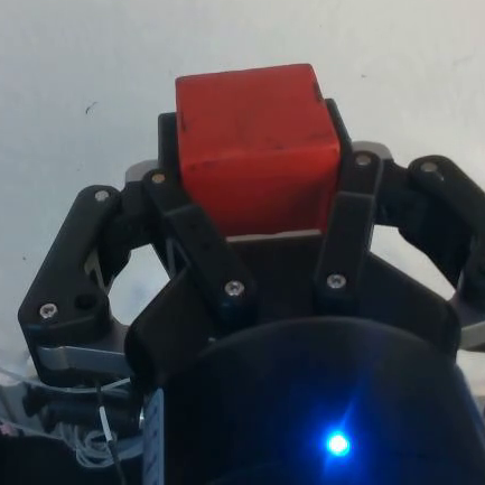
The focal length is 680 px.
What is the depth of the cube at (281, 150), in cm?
17.3
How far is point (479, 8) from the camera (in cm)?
50.8
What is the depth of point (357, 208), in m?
0.152
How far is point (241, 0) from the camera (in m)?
0.510
